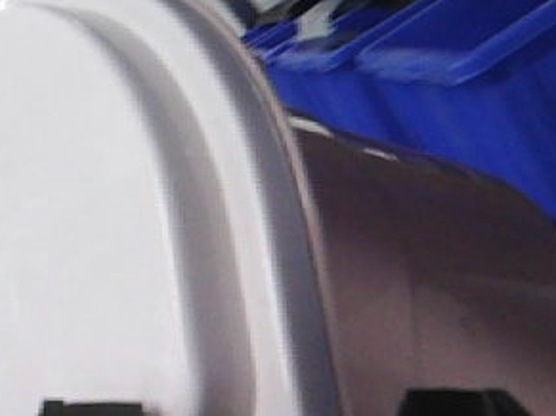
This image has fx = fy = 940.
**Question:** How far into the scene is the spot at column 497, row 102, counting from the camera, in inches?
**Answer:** Around 27.1 inches

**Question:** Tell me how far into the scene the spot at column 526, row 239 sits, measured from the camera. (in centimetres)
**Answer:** Around 18.2 centimetres

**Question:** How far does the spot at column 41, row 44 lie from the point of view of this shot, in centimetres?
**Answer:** Around 14.4 centimetres

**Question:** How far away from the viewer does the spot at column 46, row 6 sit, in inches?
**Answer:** Around 5.9 inches

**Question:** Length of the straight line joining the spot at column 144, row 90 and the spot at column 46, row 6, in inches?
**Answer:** Around 1.3 inches

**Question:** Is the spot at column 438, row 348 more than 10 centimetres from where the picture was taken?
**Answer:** Yes

